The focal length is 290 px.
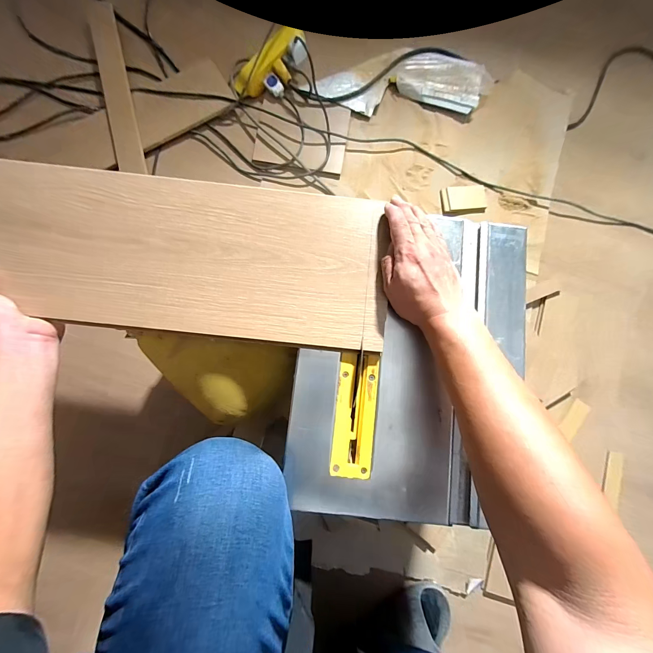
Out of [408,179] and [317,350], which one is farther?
[408,179]

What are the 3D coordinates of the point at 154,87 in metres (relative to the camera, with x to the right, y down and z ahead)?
(-0.421, -0.587, 0.717)

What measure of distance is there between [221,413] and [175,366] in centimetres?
9.2

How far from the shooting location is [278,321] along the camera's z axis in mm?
369

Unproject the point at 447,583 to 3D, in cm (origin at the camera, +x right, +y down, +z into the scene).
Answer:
(24.6, 52.4, 59.6)

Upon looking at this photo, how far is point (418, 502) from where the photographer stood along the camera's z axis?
356mm

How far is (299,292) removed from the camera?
37.5cm

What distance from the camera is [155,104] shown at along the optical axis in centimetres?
70.9

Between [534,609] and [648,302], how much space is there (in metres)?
0.894

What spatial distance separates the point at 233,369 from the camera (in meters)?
0.393

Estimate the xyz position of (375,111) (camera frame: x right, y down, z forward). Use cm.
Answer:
(12.7, -55.5, 75.6)

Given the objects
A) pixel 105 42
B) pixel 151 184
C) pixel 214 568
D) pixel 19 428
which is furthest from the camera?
pixel 105 42

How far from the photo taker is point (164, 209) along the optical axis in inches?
15.32

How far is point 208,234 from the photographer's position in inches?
15.08

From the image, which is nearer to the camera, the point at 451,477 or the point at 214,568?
the point at 214,568

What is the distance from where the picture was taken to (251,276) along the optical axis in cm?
37.5

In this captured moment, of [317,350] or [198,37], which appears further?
[198,37]

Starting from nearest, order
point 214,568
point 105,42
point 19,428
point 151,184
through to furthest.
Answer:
point 214,568, point 19,428, point 151,184, point 105,42

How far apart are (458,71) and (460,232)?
0.674m

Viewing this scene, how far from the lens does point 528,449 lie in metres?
0.237

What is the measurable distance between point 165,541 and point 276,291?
0.270 m

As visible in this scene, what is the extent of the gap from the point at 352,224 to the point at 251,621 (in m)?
0.434

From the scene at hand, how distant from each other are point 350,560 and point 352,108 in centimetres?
103.0
